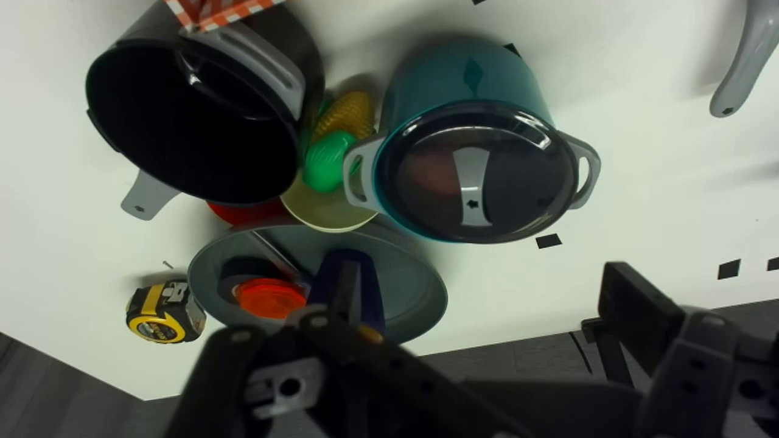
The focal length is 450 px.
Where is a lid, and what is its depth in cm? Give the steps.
Pixel: (477, 174)
Endpoints: (375, 172), (577, 172)
Apparent size = 577 − 375 = 202 px
Real size ≈ 11.2 cm
Distance = focal length × real size / apparent size = 450 × 11.2 / 202 = 25.0 cm
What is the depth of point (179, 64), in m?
0.281
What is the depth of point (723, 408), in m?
0.080
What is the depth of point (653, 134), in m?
0.336
